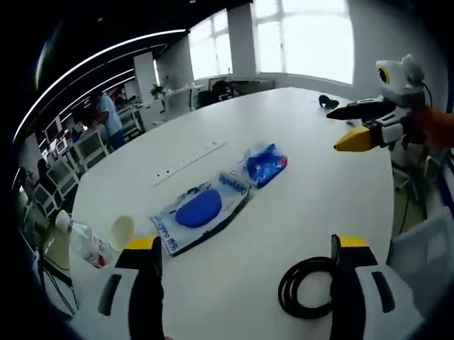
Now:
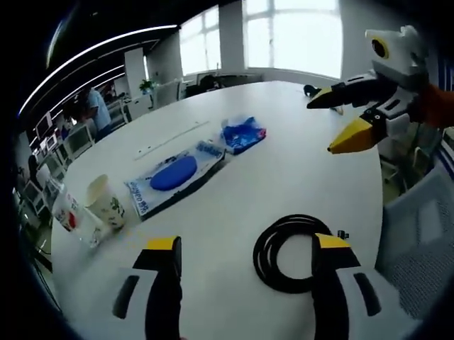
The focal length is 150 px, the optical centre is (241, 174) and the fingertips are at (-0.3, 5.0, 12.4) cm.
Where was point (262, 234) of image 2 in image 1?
[286, 273]
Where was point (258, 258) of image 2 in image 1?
[282, 294]
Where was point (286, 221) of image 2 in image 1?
[306, 264]
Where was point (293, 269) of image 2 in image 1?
[311, 300]
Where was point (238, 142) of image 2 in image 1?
[261, 174]
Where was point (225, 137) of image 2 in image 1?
[248, 170]
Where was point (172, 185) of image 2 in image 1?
[199, 223]
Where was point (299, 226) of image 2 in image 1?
[316, 266]
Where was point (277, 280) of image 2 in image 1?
[298, 310]
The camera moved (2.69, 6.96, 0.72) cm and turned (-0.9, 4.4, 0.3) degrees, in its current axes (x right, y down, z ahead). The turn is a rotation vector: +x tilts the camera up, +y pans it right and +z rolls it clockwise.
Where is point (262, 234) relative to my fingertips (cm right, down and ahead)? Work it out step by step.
In image 1: (286, 273)
Lens distortion: too large to triangulate
Depth by eye ≈ 18.5 cm
Right of the camera ≈ 2.7 cm
Down from the camera ≈ 7.8 cm
From the fingertips = (right, down, depth) - fingertips = (2.7, 7.8, 18.5) - (-0.3, 5.0, 12.4) = (3.0, 2.8, 6.1) cm
Is that point where the fingertips would close? no
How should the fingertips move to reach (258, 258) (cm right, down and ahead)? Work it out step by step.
In image 1: (282, 294)
Lens distortion: too large to triangulate
Depth by eye ≈ 16.0 cm
Right of the camera ≈ 2.0 cm
Down from the camera ≈ 10.2 cm
From the fingertips = (right, down, depth) - fingertips = (2.0, 10.2, 16.0) - (-0.3, 5.0, 12.4) = (2.3, 5.2, 3.6) cm
Is that point where the fingertips would close? no
